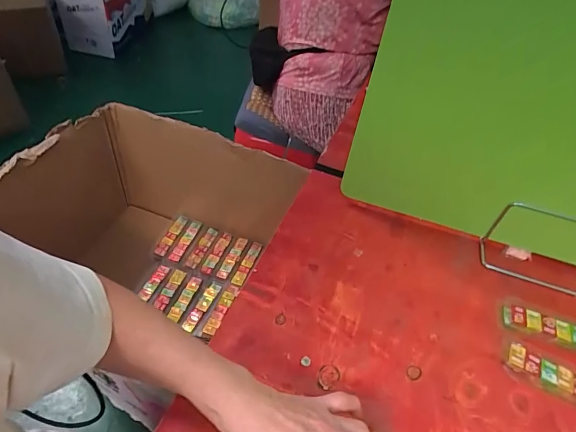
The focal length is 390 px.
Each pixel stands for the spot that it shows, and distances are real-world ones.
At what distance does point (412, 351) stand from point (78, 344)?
34.4cm

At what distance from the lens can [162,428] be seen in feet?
1.206

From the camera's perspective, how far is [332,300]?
485 millimetres

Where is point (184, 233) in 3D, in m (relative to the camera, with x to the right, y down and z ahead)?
(-0.250, 0.042, 0.936)

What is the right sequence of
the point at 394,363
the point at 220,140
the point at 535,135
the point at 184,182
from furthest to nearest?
the point at 184,182
the point at 220,140
the point at 535,135
the point at 394,363

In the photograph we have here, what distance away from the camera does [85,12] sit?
7.388ft

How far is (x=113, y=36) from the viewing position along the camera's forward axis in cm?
229.1

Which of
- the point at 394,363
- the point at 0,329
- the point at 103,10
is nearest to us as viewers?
the point at 0,329

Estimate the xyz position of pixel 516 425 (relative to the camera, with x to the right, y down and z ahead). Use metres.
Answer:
(0.237, 0.217, 0.404)

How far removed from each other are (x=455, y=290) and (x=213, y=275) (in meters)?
0.537

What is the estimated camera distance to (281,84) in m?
1.094

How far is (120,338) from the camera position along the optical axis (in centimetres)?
35.0

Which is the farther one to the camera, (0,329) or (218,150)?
(218,150)

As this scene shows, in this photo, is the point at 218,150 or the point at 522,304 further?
the point at 218,150

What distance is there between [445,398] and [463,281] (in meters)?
0.162

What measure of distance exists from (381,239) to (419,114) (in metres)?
0.235

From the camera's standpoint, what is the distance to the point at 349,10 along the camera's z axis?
3.143ft

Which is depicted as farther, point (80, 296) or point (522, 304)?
point (522, 304)

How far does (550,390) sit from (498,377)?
0.051 m

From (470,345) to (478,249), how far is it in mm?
160

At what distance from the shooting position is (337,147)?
0.721 metres

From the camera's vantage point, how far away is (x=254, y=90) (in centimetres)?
127.3

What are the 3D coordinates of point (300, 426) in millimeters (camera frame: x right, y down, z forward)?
(10, 169, 312)
